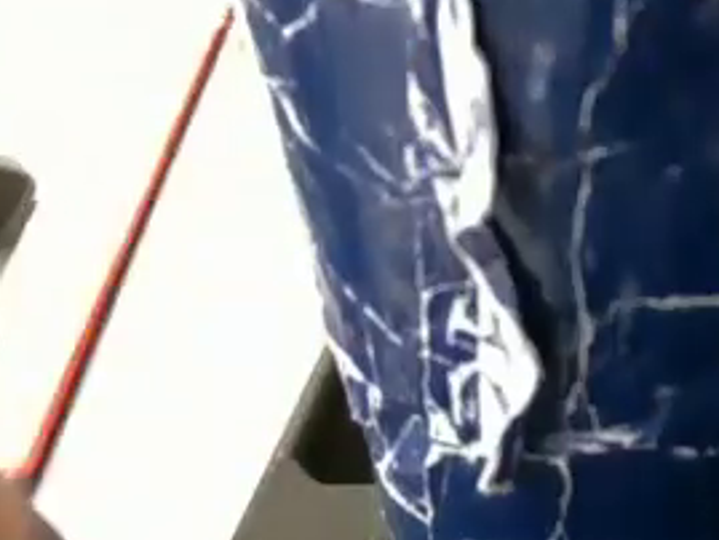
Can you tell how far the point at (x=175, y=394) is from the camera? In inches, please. 12.5 in.
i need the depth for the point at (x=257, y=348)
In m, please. 0.327 m.
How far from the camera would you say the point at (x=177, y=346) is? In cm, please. 33.7 cm.
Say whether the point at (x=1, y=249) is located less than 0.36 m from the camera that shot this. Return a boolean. False
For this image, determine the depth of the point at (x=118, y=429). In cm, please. 31.3 cm.
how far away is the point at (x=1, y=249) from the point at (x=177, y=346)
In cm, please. 29.0 cm.
